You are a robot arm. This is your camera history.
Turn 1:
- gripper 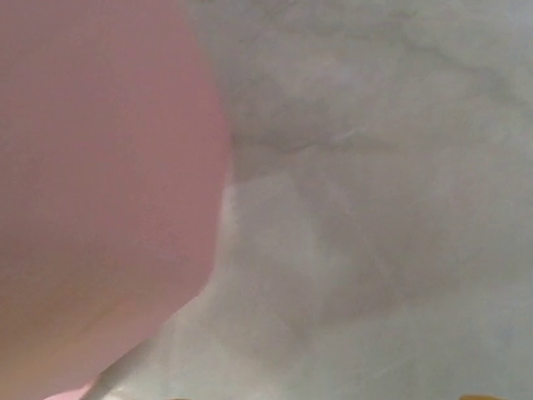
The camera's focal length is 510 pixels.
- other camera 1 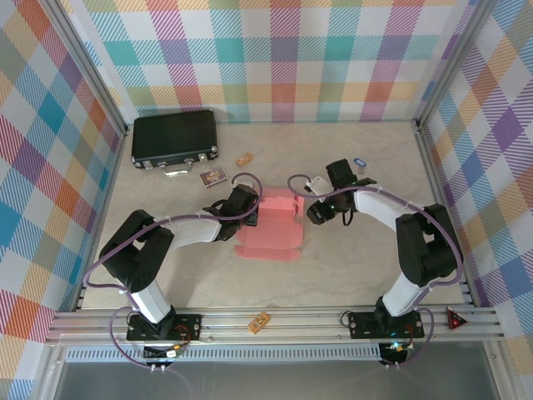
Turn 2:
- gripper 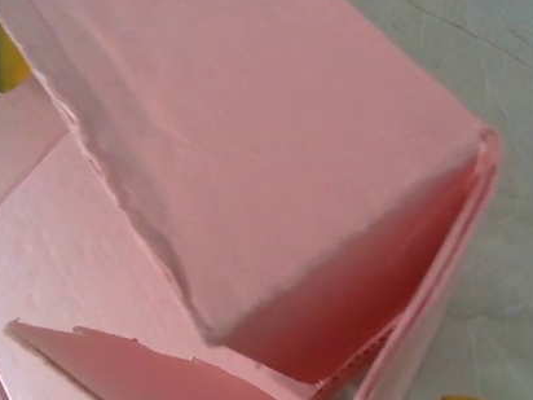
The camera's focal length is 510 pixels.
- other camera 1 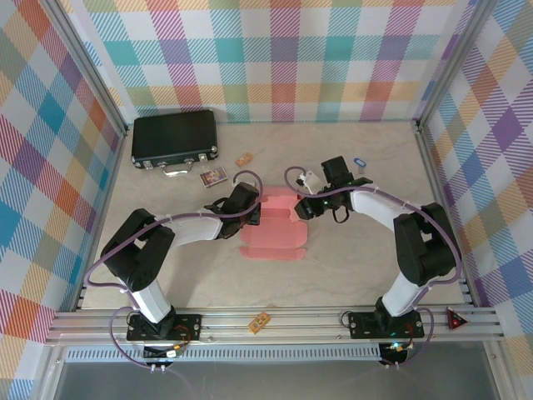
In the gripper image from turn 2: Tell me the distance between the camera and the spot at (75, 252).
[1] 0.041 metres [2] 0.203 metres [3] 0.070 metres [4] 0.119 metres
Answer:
2
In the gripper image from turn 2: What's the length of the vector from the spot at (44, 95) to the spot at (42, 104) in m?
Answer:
0.004 metres
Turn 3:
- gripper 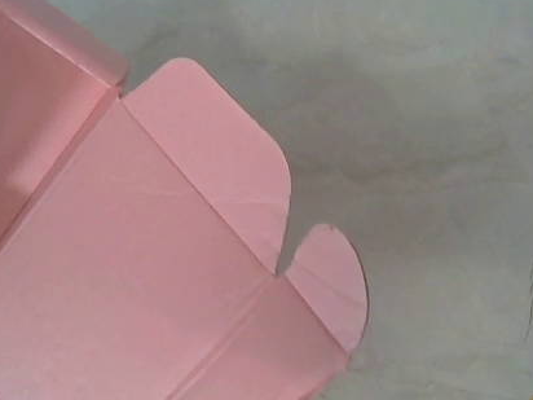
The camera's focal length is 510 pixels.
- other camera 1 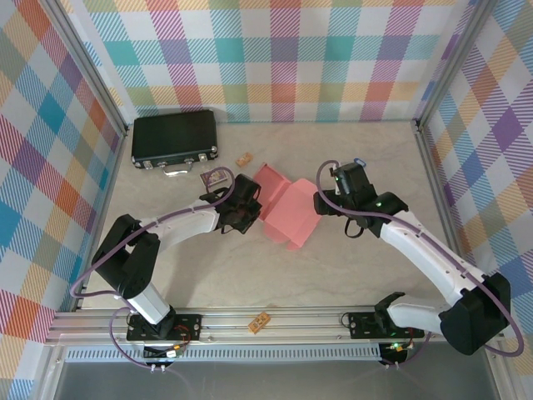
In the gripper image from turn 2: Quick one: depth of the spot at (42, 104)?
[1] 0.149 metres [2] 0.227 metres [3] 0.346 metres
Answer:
2
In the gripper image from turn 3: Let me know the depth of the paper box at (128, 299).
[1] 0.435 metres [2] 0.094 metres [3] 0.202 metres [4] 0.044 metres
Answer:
3
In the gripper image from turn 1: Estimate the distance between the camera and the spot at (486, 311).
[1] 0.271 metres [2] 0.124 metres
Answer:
2
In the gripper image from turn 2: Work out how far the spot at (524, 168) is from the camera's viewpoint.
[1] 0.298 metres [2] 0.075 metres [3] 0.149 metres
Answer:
3
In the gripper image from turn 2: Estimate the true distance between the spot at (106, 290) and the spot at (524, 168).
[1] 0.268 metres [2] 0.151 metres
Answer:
2
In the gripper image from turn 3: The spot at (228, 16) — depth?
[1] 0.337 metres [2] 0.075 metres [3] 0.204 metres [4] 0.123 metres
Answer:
1
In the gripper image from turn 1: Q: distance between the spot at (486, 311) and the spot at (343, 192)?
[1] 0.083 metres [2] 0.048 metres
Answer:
2
